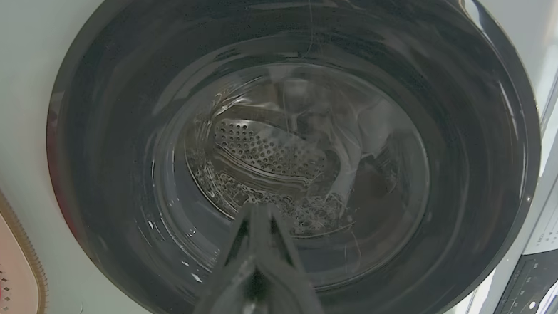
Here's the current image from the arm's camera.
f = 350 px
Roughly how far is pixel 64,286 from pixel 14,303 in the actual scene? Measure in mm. 80
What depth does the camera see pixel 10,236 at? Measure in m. 0.382
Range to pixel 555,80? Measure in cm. 32.6
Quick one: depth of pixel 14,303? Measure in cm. 40.0
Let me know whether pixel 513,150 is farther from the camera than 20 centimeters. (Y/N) Y
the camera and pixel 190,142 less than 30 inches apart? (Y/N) Y
